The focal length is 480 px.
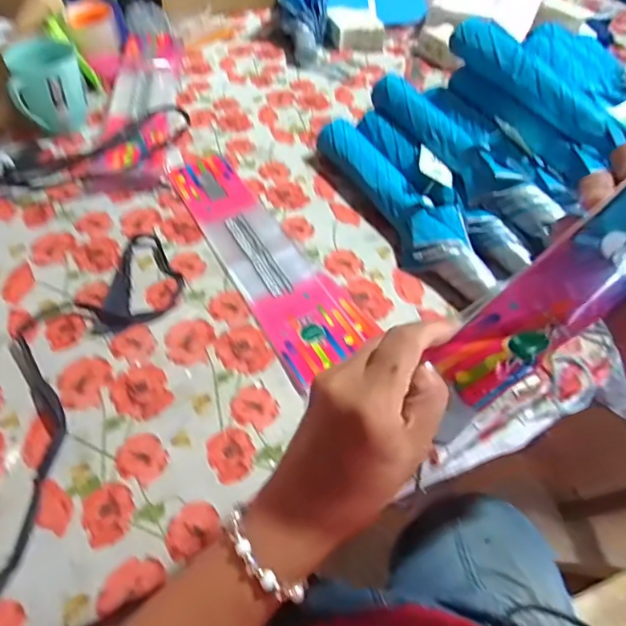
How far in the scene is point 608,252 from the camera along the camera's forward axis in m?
0.244

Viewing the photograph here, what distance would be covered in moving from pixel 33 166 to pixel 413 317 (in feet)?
1.619

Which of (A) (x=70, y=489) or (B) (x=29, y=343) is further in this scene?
(B) (x=29, y=343)

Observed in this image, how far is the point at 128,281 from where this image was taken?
0.474 meters

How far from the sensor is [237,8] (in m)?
0.854

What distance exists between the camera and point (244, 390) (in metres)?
0.421

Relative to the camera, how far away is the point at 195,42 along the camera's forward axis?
2.658 feet

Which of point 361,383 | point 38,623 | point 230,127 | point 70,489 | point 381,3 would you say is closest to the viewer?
point 361,383

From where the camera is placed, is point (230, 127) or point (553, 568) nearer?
point (553, 568)

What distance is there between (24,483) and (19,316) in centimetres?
16.1

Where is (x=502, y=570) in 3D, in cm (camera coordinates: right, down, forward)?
(17.7, 24.2, 50.0)

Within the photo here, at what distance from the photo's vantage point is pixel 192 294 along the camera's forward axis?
1.555ft

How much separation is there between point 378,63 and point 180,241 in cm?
50.2

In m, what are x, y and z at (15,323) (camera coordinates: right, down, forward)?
(-0.281, 0.009, 0.432)

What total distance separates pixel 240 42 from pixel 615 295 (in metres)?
0.780

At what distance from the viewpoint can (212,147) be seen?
2.017 ft

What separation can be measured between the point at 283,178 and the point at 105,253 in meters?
0.235

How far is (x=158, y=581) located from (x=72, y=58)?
583 millimetres

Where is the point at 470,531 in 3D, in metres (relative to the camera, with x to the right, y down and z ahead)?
(0.163, 0.226, 0.546)

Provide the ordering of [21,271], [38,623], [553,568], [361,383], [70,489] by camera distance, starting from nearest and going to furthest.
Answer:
[361,383] < [38,623] < [70,489] < [21,271] < [553,568]

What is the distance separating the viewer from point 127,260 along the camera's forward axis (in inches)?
19.27

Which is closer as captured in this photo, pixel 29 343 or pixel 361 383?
pixel 361 383

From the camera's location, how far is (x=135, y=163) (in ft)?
1.837
